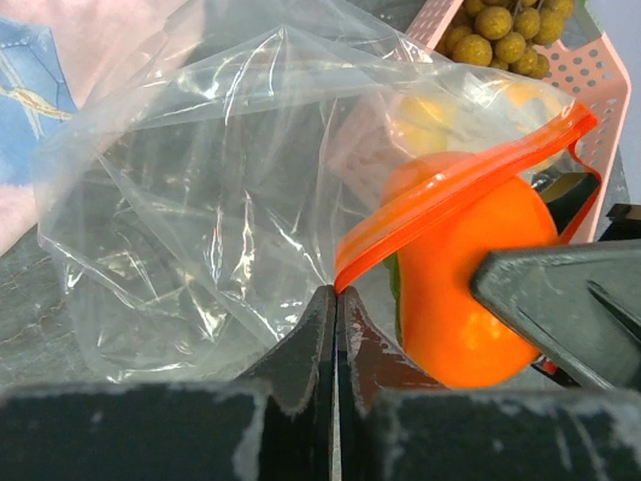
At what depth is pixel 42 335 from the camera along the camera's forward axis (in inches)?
8.99

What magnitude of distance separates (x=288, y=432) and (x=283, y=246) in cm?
23.1

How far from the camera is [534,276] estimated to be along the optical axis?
0.434 ft

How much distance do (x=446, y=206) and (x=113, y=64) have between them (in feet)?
0.644

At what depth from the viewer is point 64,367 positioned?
232 millimetres

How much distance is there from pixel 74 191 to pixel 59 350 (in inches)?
3.11

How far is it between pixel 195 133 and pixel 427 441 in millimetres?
262

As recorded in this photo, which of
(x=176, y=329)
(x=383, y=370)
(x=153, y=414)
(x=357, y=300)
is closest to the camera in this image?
(x=153, y=414)

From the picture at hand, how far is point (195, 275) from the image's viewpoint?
10.63 inches

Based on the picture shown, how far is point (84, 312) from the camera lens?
24.0cm

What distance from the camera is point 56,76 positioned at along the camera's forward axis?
0.232 metres

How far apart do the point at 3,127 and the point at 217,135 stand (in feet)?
0.335

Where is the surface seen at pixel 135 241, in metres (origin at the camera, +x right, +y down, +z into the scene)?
(-0.100, 0.001, 0.259)

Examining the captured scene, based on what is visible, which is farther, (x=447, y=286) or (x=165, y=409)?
(x=447, y=286)

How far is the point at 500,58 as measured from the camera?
0.340 m

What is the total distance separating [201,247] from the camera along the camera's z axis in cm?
27.1

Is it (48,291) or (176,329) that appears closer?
(48,291)

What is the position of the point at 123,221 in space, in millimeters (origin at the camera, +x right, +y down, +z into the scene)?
(-106, -10, 258)

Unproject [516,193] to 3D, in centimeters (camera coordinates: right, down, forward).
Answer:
(6.5, -1.6, 15.2)

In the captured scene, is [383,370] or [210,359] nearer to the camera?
[383,370]

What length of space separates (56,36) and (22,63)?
0.020 meters

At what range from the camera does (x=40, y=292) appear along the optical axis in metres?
0.230

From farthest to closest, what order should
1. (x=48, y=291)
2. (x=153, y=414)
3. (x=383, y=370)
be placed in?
(x=48, y=291), (x=383, y=370), (x=153, y=414)
